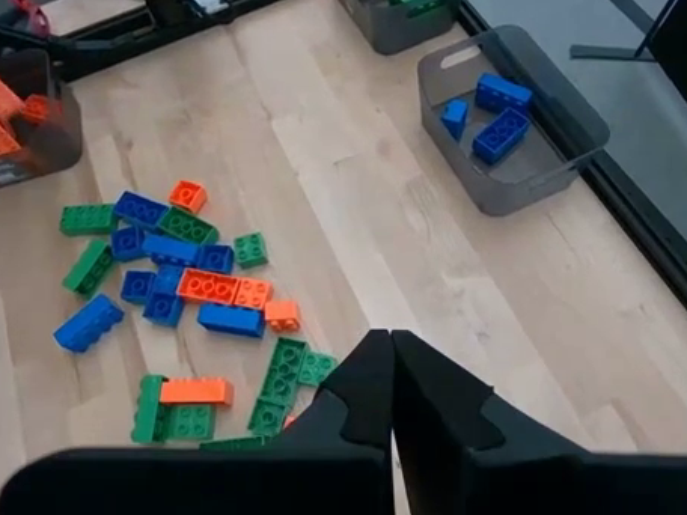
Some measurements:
Question: Which is the more distant of the spot at pixel x=82, y=67 and the spot at pixel x=576, y=404? Answer in a sentence.
Answer: Checking the spot at pixel x=82, y=67 against the spot at pixel x=576, y=404, the farther from the camera turns out to be the spot at pixel x=82, y=67.

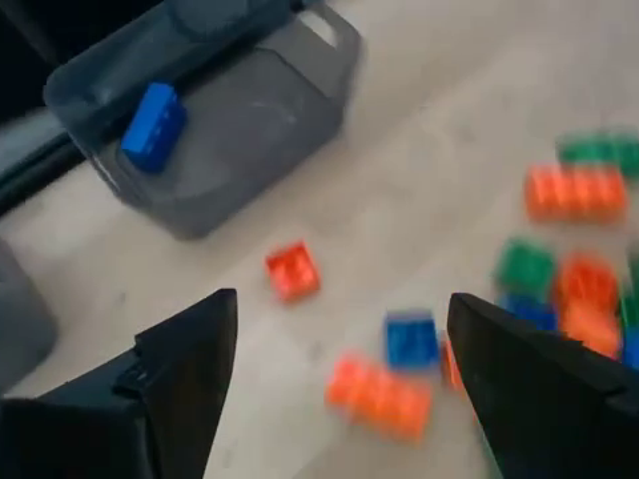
Question: Which is the more distant of the spot at pixel x=312, y=53 and the spot at pixel x=249, y=210? Answer in a sentence.
Answer: Checking the spot at pixel x=312, y=53 against the spot at pixel x=249, y=210, the farther from the camera turns out to be the spot at pixel x=312, y=53.

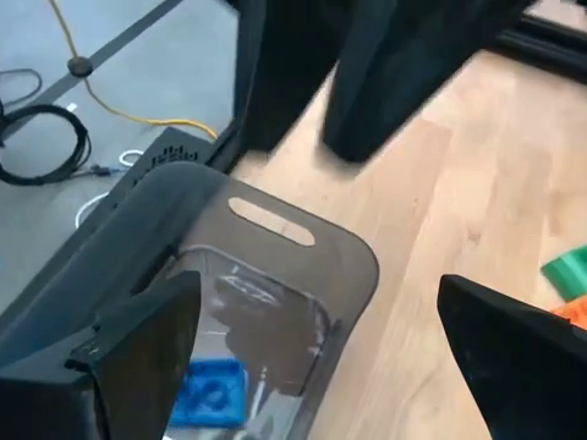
Question: Which is the more distant of the spot at pixel x=481, y=144 and the spot at pixel x=345, y=60? Answer in a sentence.
Answer: Checking the spot at pixel x=481, y=144 against the spot at pixel x=345, y=60, the farther from the camera turns out to be the spot at pixel x=481, y=144.

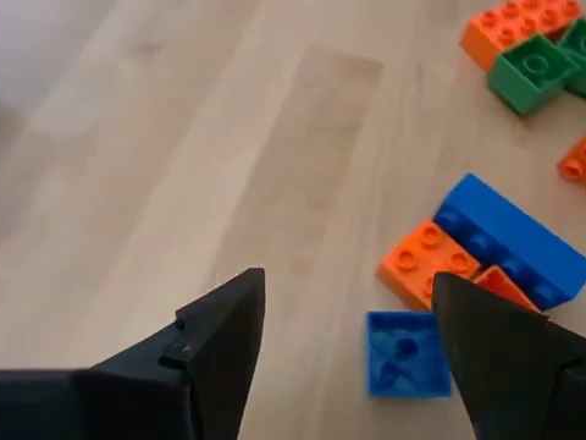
Question: Which is the more distant of the spot at pixel x=150, y=298 and the spot at pixel x=203, y=130? Answer in a sentence.
Answer: Checking the spot at pixel x=150, y=298 against the spot at pixel x=203, y=130, the farther from the camera turns out to be the spot at pixel x=203, y=130.

